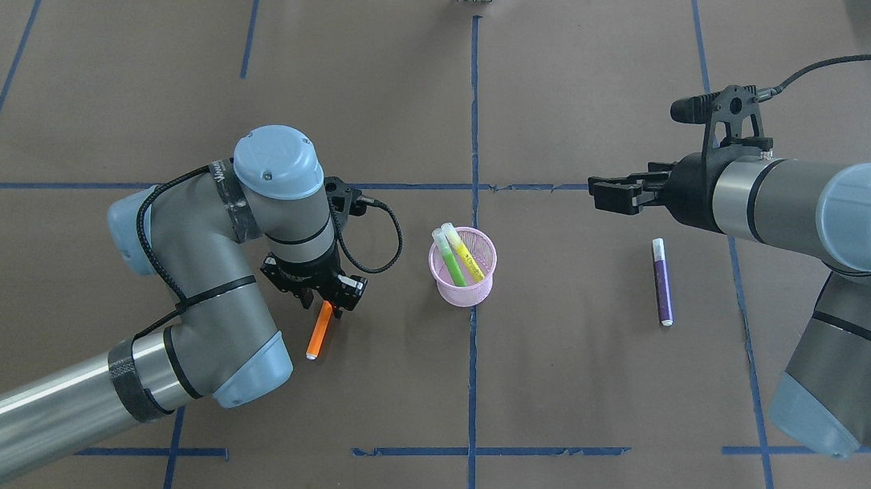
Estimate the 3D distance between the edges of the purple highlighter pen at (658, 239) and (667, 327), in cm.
13.5
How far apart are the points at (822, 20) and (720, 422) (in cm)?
76.2
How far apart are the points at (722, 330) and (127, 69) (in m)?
1.070
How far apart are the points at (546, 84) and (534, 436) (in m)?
0.583
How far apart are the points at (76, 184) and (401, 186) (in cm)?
51.6
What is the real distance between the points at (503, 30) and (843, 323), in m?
0.762
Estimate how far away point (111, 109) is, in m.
0.939
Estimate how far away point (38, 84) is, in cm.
95.5
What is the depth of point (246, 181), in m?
0.526
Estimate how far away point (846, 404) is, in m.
0.463
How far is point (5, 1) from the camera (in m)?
1.022
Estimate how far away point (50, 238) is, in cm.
85.7
